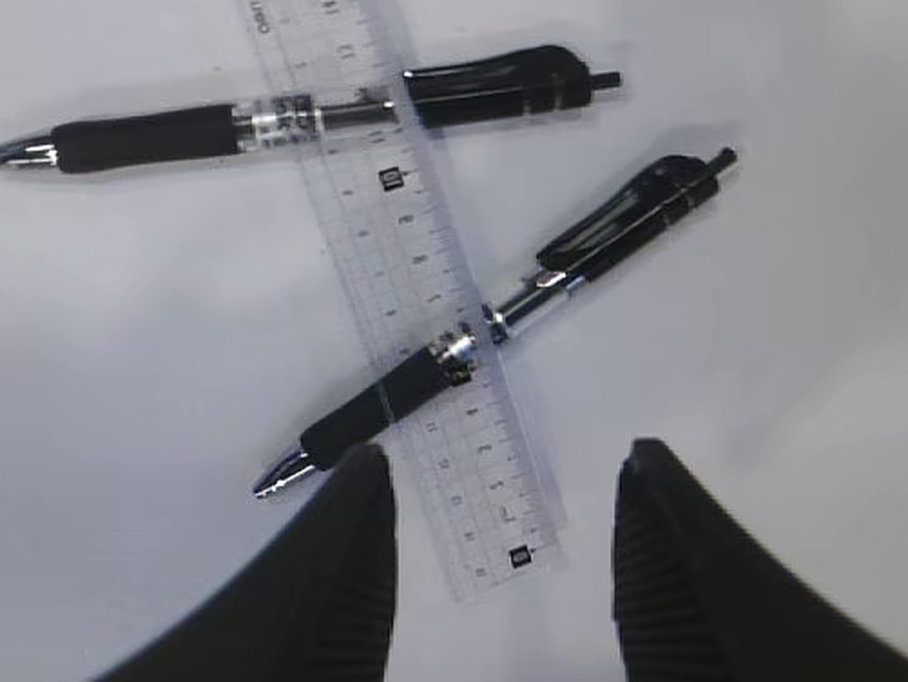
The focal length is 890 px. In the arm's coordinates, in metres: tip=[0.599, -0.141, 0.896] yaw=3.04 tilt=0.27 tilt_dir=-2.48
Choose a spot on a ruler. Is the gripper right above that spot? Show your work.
Ruler: pixel (312, 11)
Where the gripper would land: (413, 286)
Offset right in the picture ≈ -0.021 m
Offset up in the picture ≈ 0.064 m
Picture right, in the arm's axes = (cos(yaw), sin(yaw)) = (cos(3.04), sin(3.04)) = (-0.995, 0.101)
Picture up, in the arm's axes = (-sin(yaw), cos(yaw)) = (-0.101, -0.995)
Move = offset right × picture right + offset up × picture up = -0.021 × (-0.995, 0.101) + 0.064 × (-0.101, -0.995) = (0.014, -0.066) m
New position = tip + move = (0.599, -0.141) + (0.014, -0.066) = (0.613, -0.207) m
Distance to move = √(0.014² + (-0.066)²) = 0.067 m
Lined up (within 0.02 m)? 0.067 ≥ 0.02, so no
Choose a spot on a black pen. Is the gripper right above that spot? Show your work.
Black pen: pixel (675, 184)
Where the gripper would land: (413, 286)
Offset right in the picture ≈ 0.067 m
Offset up in the picture ≈ 0.023 m
Picture right, in the arm's axes = (cos(yaw), sin(yaw)) = (cos(3.04), sin(3.04)) = (-0.995, 0.101)
Picture up, in the arm's axes = (-sin(yaw), cos(yaw)) = (-0.101, -0.995)
Move = offset right × picture right + offset up × picture up = 0.067 × (-0.995, 0.101) + 0.023 × (-0.101, -0.995) = (-0.069, -0.016) m
New position = tip + move = (0.599, -0.141) + (-0.069, -0.016) = (0.530, -0.157) m
Distance to move = √((-0.069)² + (-0.016)²) = 0.071 m
Lined up (within 0.02 m)? 0.071 ≥ 0.02, so no
